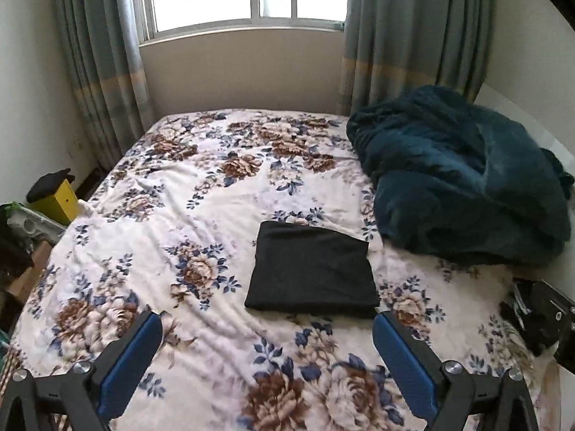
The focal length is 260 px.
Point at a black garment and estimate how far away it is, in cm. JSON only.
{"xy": [306, 269], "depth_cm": 61.9}
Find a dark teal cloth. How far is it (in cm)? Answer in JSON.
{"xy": [468, 189], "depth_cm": 52.4}
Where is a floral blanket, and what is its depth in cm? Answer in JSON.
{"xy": [281, 406], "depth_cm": 43.4}
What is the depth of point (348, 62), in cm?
111.8
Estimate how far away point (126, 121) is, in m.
1.570
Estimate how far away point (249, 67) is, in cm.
130.4
